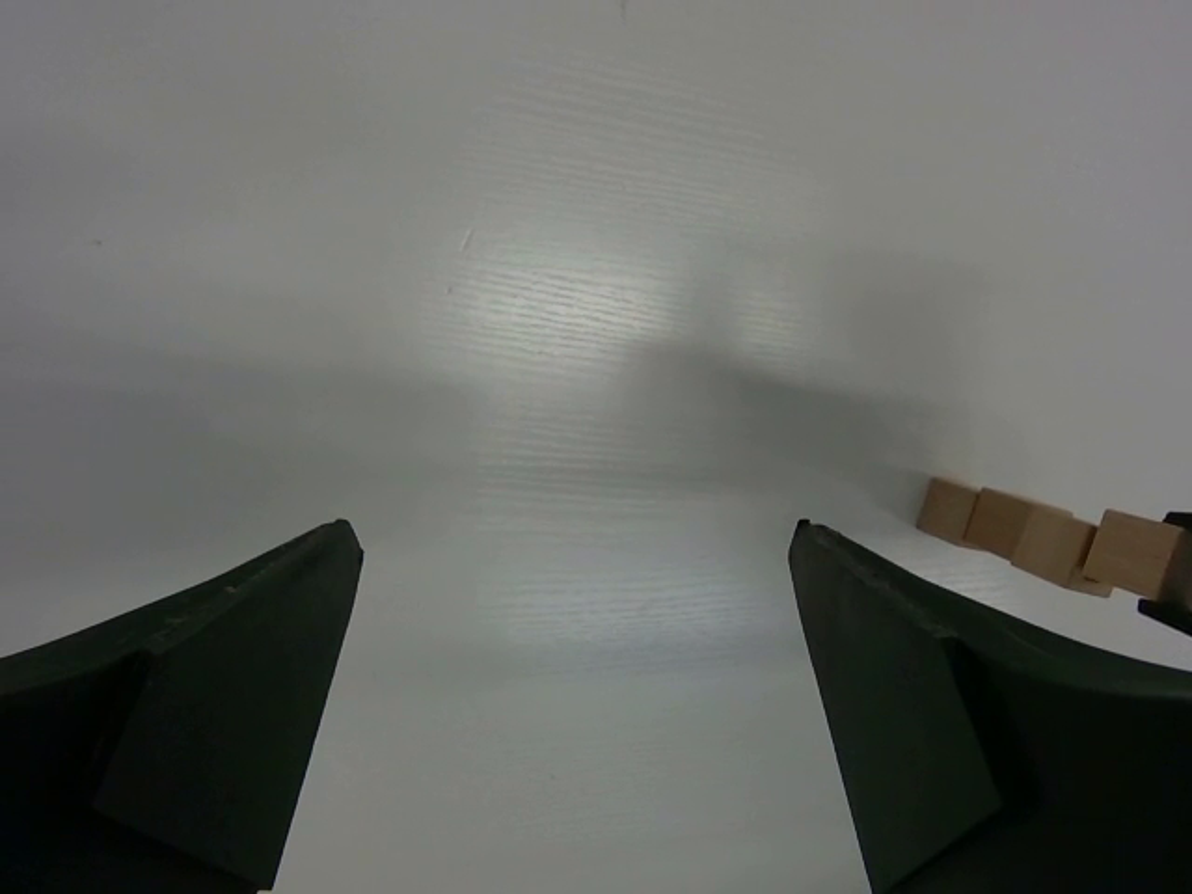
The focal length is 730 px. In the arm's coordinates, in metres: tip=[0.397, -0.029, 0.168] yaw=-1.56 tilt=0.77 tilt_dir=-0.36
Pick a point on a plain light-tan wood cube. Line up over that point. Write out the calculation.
Plain light-tan wood cube: at (1053, 548)
Where the gripper would land: (455, 435)
Offset right in the image ~ 0.248 m
Offset up in the image ~ -0.054 m
Image right, in the arm's axes = (cos(yaw), sin(yaw)) = (cos(-1.56), sin(-1.56)) = (0.011, -1.000)
Image up, in the arm's axes = (-sin(yaw), cos(yaw)) = (1.000, 0.011)
Move = offset right * image right + offset up * image up = 0.248 * (0.011, -1.000) + (-0.054) * (1.000, 0.011) = (-0.051, -0.249) m
Target = tip + move = (0.397, -0.029) + (-0.051, -0.249) = (0.346, -0.278) m
Length of the move = sqrt((-0.051)**2 + (-0.249)**2) = 0.254 m
Already lined up (within 0.02 m)? 0.254 >= 0.02, so no
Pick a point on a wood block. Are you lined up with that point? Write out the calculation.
Wood block: at (950, 501)
Where the gripper would land: (455, 435)
Offset right in the image ~ 0.251 m
Offset up in the image ~ -0.047 m
Image right, in the arm's axes = (cos(yaw), sin(yaw)) = (cos(-1.56), sin(-1.56)) = (0.011, -1.000)
Image up, in the arm's axes = (-sin(yaw), cos(yaw)) = (1.000, 0.011)
Move = offset right * image right + offset up * image up = 0.251 * (0.011, -1.000) + (-0.047) * (1.000, 0.011) = (-0.044, -0.252) m
Target = tip + move = (0.397, -0.029) + (-0.044, -0.252) = (0.353, -0.281) m
Length of the move = sqrt((-0.044)**2 + (-0.252)**2) = 0.256 m
Lined up (within 0.02 m)? 0.256 >= 0.02, so no
